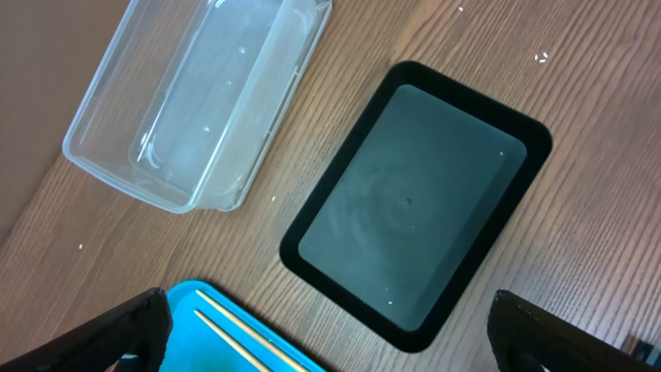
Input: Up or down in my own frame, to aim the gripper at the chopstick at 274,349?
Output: Down
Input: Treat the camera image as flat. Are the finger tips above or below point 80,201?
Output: Below
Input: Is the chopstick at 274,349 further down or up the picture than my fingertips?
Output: Down
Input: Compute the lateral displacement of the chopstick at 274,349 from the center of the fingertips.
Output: Left 64 mm
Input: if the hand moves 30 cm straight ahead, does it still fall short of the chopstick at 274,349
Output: No
